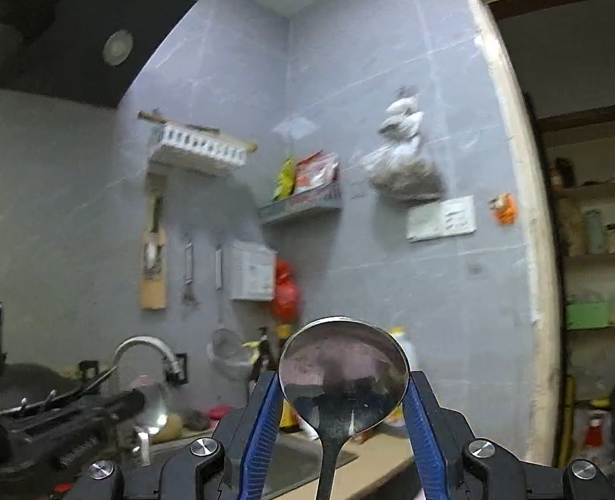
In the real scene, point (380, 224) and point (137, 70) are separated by 725 mm, point to point.
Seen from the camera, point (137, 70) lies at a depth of 671 mm.
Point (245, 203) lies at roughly 1091 mm from the camera.
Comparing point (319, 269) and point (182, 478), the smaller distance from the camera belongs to point (182, 478).
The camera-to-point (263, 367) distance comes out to 887 mm.
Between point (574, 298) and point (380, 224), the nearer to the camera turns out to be point (380, 224).
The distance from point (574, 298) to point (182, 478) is 2100 mm.
